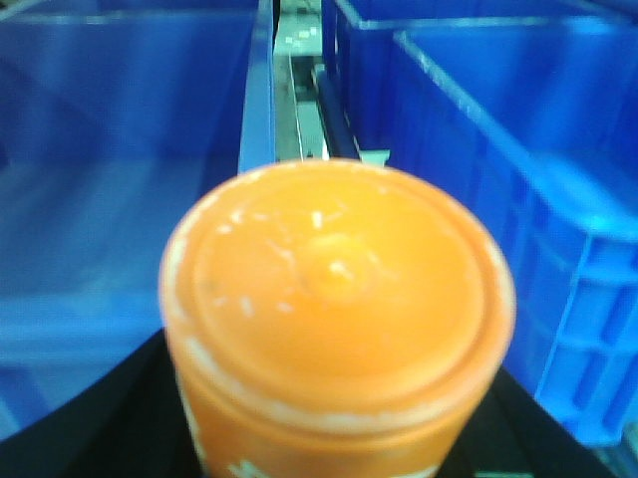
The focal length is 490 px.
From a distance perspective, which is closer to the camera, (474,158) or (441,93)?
(474,158)

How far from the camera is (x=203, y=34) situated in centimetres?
51.9

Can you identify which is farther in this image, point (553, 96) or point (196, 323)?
point (553, 96)

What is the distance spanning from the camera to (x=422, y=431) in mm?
67

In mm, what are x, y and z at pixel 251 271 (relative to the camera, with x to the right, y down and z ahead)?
(-9, 9, 78)

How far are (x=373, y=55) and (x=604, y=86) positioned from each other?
284 mm

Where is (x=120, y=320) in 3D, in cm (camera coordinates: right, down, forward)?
(-6.3, 3.5, 16.7)

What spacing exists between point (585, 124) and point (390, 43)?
0.908 feet

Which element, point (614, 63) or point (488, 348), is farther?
point (614, 63)

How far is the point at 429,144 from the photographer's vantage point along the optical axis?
43.9cm

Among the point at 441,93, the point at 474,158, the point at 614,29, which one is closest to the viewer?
the point at 474,158

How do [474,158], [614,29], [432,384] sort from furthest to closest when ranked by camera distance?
[614,29], [474,158], [432,384]

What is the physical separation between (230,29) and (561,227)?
39.6cm

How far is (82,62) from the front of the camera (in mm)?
531

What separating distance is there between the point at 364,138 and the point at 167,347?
56.2 centimetres

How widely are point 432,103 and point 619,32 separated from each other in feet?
1.030

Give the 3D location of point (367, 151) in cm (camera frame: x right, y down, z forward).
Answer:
(7.8, -8.5, 64.7)

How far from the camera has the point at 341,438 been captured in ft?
0.216

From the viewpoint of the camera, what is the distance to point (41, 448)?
0.218 ft

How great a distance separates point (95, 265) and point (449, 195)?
309 millimetres

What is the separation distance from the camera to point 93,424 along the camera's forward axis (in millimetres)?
72

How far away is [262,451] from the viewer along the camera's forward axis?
7.0 cm

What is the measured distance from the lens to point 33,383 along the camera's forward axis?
0.616 feet
